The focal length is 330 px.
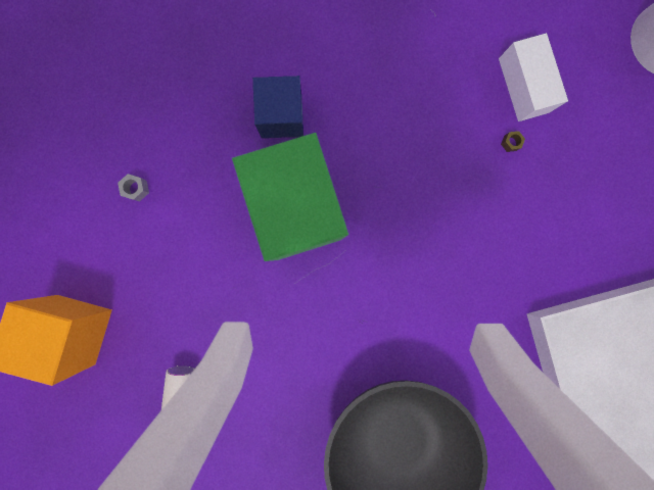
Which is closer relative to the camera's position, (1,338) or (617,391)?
(1,338)

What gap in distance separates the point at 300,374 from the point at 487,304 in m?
0.145

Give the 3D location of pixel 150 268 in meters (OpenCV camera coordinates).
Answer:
(-0.127, 0.017, 0.237)

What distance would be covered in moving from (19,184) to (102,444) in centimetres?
19.4

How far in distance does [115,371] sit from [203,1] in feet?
0.906

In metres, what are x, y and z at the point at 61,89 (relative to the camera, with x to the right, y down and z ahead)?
(-0.192, -0.113, 0.239)

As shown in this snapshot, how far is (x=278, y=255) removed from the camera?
0.576 feet

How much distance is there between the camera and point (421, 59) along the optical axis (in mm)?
247

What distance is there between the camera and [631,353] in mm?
241

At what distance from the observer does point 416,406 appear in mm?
234

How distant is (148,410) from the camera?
0.767ft

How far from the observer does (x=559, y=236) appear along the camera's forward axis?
0.245 meters

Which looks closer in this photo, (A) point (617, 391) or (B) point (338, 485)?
(B) point (338, 485)

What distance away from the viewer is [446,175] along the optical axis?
244mm

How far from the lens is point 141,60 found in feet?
0.793

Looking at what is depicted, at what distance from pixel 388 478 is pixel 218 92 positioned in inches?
11.93
